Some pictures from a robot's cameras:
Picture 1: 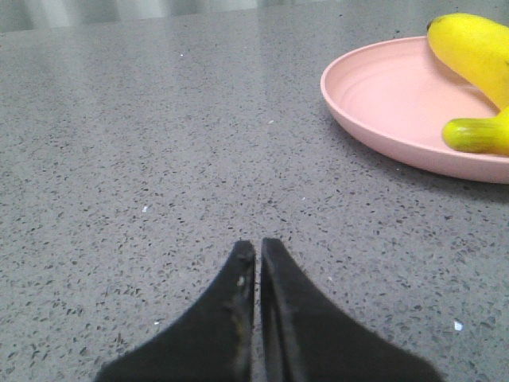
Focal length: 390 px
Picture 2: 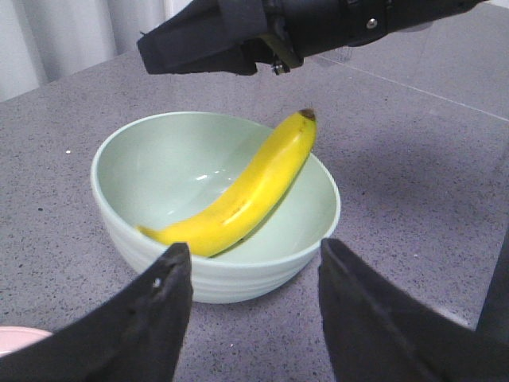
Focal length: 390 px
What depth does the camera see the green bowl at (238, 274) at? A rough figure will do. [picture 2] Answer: 25 cm
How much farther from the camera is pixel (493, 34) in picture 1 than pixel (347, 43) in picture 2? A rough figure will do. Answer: 4 cm
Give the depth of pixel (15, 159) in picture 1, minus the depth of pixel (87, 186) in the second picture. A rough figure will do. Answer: -15 cm
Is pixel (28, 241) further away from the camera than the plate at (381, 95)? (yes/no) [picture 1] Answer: no
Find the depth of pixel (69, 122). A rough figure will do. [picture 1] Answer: 31 cm
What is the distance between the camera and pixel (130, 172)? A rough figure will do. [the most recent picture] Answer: 36 cm
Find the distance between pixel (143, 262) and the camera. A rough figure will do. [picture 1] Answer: 18 cm
